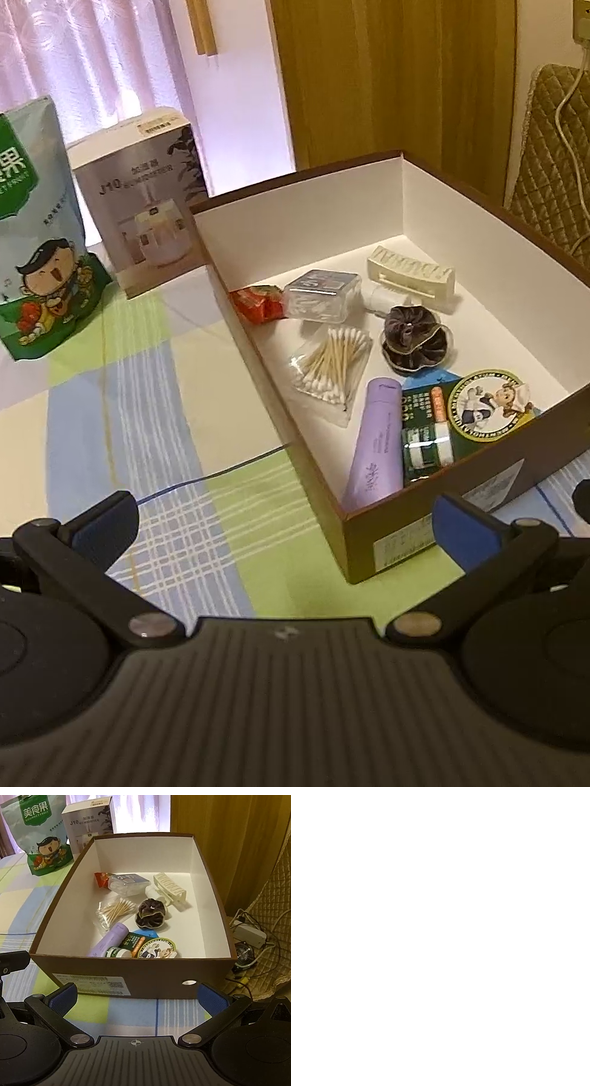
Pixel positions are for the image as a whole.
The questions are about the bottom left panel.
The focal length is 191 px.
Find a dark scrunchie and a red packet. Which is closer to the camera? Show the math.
Dark scrunchie: pixel (152, 912), depth ≈ 33.2 cm
Red packet: pixel (102, 879), depth ≈ 41.9 cm
Compare the depths: 33.2 < 41.9
Closer: dark scrunchie
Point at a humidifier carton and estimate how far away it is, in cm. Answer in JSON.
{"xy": [90, 820], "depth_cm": 42.0}
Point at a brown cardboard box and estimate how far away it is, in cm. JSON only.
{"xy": [136, 968], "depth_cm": 20.1}
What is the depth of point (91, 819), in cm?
41.7
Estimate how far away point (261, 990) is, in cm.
56.9
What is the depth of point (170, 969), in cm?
19.7
